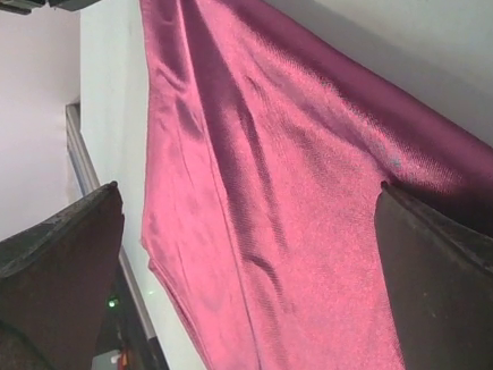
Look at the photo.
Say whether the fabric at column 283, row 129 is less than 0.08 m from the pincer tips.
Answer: Yes
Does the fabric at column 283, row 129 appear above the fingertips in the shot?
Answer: Yes
